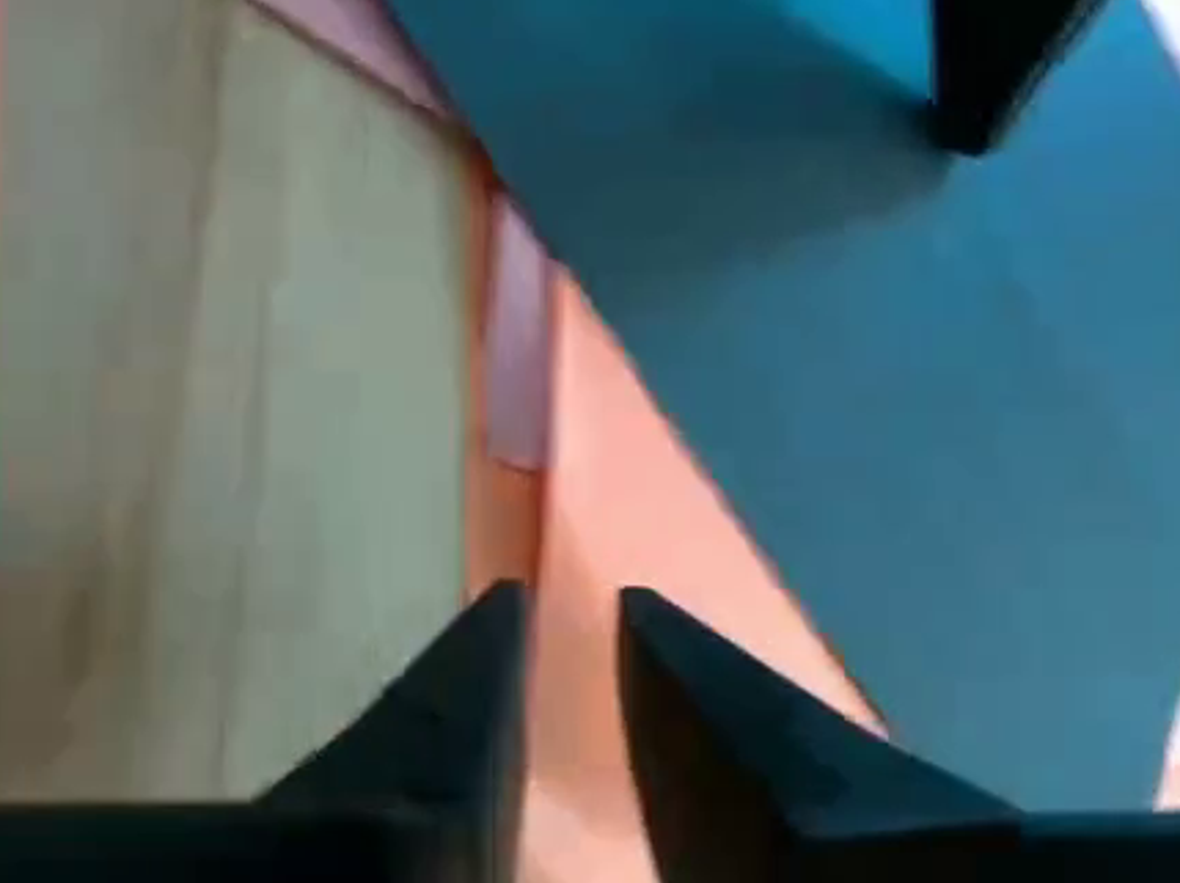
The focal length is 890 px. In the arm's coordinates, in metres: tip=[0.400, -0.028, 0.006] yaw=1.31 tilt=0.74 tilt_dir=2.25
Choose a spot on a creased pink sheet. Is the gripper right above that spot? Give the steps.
Creased pink sheet: pixel (521, 402)
Going straight down, the gripper lands at: (487, 629)
Error right in the picture ≈ 0.005 m
Error up in the picture ≈ 0.035 m
Picture right, in the arm's axes = (cos(yaw), sin(yaw)) = (cos(1.31), sin(1.31)) = (0.258, 0.966)
Picture up, in the arm's axes = (-sin(yaw), cos(yaw)) = (-0.966, 0.258)
Move = error right × picture right + error up × picture up = 0.005 × (0.258, 0.966) + 0.035 × (-0.966, 0.258) = (-0.033, 0.014) m
Target = tip + move = (0.400, -0.028) + (-0.033, 0.014) = (0.367, -0.014) m
Length of the move = √((-0.033)² + 0.014²) = 0.036 m
Lined up (within 0.02 m)? 0.036 ≥ 0.02, so no
